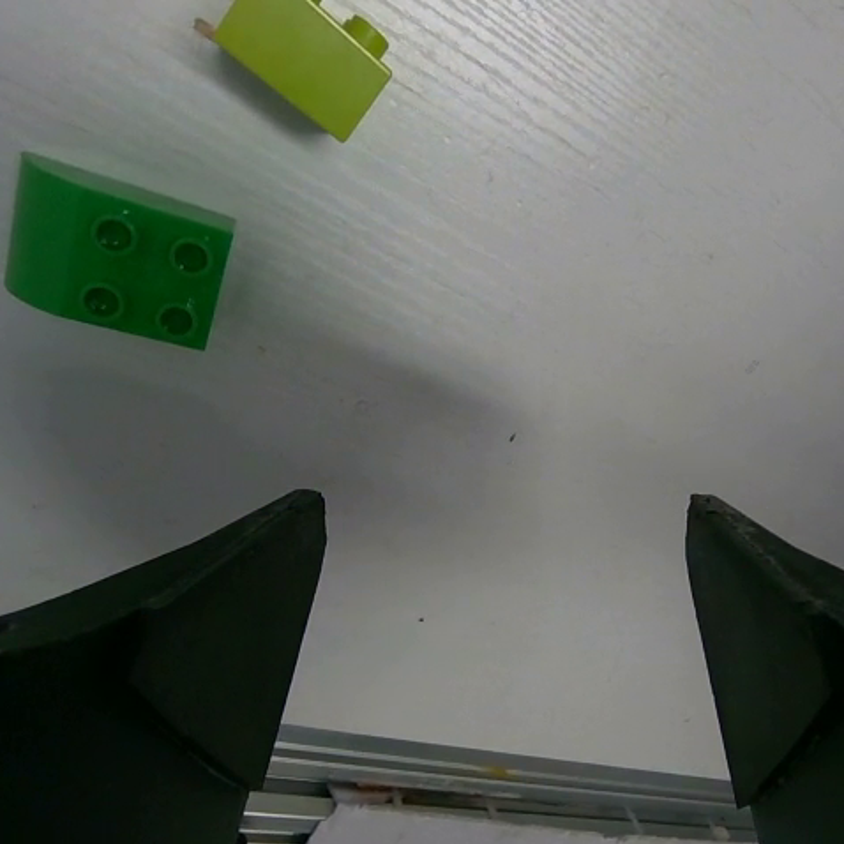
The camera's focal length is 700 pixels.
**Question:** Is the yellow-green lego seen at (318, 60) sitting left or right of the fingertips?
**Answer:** Left.

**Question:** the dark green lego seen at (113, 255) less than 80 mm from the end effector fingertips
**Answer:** No.

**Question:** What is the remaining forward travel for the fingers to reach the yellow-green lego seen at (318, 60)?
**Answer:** About 0.07 m.

